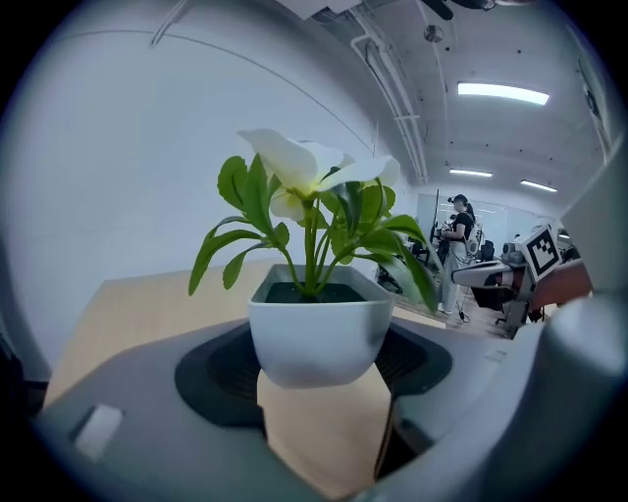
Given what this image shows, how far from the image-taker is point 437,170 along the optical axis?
11.583 feet

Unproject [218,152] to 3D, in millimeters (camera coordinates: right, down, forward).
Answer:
(-504, -501, 605)

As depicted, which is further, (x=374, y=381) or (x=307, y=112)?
(x=307, y=112)

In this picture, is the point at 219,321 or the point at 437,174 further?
the point at 437,174

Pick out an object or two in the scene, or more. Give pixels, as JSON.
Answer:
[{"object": "small rounded-square potted plant", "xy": [314, 329]}]

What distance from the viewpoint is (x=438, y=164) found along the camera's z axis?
3400 millimetres

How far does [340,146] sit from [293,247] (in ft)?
3.66

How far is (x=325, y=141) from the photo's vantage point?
114.8cm

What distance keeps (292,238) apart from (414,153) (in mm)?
3325

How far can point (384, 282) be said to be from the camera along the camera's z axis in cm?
248.7

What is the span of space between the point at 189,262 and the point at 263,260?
16.26 inches

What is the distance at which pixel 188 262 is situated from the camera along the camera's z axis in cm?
61.4

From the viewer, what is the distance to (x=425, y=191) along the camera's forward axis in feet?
13.69

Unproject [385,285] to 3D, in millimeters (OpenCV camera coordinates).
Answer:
(1213, 647, 2411)

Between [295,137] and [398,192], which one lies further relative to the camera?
[398,192]

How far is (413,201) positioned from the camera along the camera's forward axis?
4487 millimetres

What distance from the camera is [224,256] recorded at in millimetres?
749

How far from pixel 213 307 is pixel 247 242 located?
50.6 centimetres
